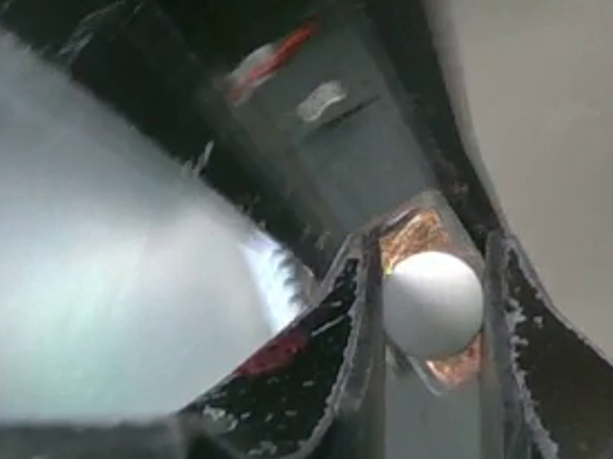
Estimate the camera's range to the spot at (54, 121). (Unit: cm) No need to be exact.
64
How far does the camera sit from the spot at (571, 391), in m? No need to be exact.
0.08
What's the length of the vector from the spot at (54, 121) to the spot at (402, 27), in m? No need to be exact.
0.53
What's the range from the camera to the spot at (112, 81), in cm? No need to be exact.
14
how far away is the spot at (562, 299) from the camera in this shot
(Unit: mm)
447
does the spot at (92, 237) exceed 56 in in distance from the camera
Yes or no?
no
